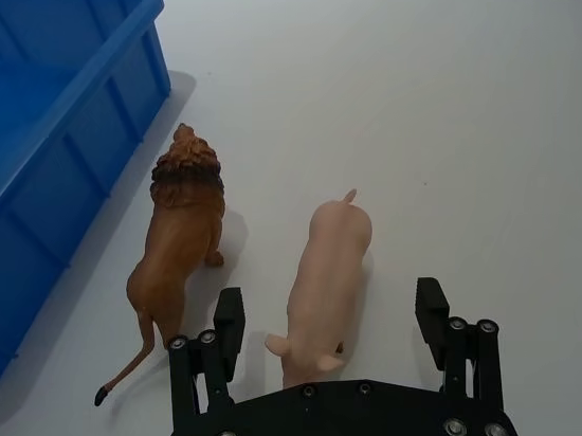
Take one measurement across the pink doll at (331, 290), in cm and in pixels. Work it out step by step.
True size ≈ 2.9 cm
Edge pixels: (294, 282), (358, 297)
Apparent size = √((358 - 294)² + (297 - 282)²) = 66 px
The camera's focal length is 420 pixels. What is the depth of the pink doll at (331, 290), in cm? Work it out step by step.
Depth = focal length · true size / apparent size = 420 · 2.9 / 66 = 18.5 cm
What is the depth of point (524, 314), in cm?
21.7
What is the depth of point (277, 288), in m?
0.222
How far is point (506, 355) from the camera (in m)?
0.204
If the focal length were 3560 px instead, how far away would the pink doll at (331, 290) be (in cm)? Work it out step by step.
Depth = focal length · true size / apparent size = 3560 · 2.9 / 66 = 156.4 cm
